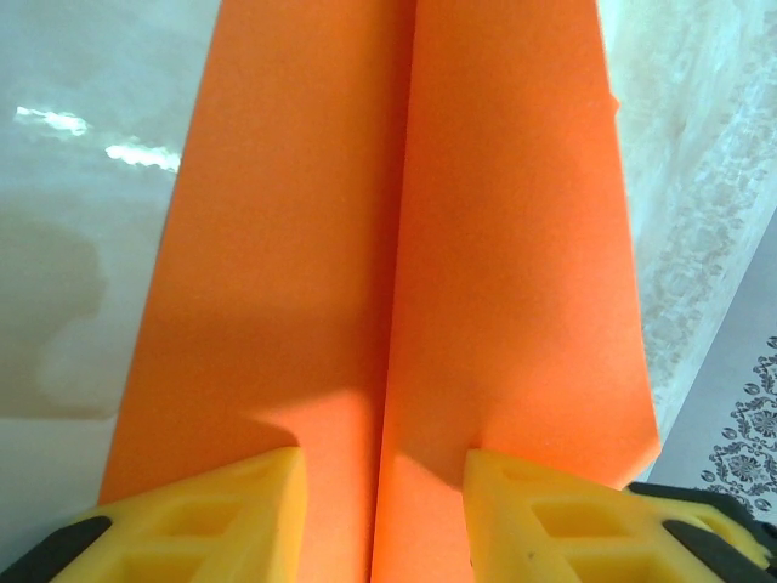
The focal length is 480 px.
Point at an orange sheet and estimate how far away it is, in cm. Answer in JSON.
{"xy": [519, 357], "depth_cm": 8.7}
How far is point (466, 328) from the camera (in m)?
0.09
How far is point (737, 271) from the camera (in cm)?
42.7
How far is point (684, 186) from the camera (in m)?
0.21
